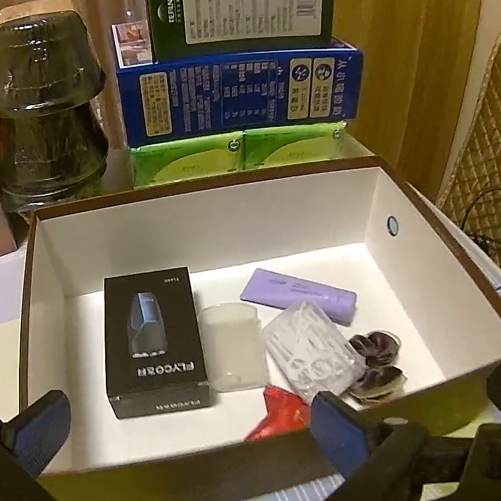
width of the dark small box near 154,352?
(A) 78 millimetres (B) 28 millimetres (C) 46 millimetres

A

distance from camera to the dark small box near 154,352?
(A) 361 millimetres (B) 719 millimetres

A

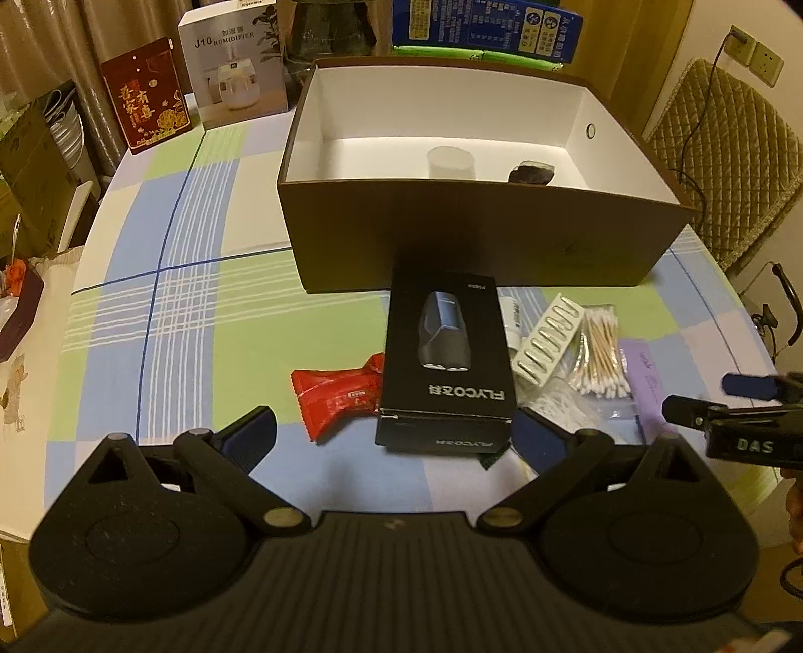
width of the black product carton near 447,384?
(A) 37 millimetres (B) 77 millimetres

B

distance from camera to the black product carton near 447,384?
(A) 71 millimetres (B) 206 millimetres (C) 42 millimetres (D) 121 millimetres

B

